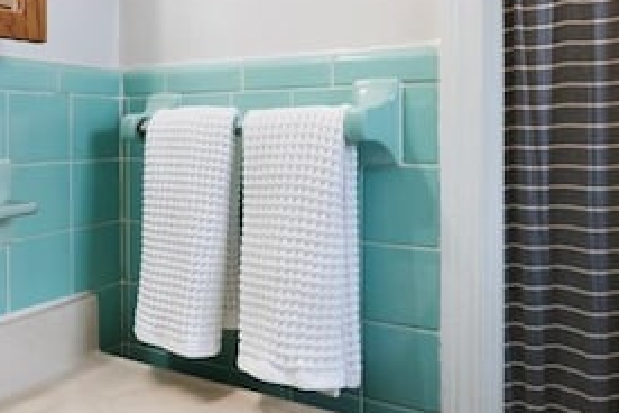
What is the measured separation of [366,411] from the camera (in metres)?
0.84

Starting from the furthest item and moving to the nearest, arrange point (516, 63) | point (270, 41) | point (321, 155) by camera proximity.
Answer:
point (516, 63) → point (270, 41) → point (321, 155)

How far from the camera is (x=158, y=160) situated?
0.82 meters

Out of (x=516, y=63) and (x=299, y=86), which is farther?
(x=516, y=63)

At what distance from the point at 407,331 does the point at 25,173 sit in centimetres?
60

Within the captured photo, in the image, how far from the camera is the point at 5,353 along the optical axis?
2.62ft

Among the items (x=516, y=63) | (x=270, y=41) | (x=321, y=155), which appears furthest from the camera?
(x=516, y=63)

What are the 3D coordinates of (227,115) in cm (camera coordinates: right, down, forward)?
(-12, -14, 77)

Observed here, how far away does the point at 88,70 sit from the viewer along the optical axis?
2.93ft

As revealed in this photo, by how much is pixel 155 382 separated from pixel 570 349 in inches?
46.1

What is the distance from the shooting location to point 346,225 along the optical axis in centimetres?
72

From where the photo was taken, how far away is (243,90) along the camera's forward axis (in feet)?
2.77

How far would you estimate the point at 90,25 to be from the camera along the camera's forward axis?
2.93 ft

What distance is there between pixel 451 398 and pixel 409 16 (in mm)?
511

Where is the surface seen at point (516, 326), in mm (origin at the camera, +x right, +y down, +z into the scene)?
(567, 313, 1629)

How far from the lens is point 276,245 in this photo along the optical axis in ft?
2.37

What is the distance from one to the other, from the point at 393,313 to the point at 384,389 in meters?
0.11

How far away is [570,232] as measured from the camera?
1.53m

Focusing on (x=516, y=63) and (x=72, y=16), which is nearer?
(x=72, y=16)

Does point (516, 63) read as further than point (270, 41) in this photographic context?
Yes

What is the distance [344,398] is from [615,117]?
1070mm

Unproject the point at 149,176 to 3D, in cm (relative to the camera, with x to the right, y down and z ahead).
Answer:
(-25, -5, 82)

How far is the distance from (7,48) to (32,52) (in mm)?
43
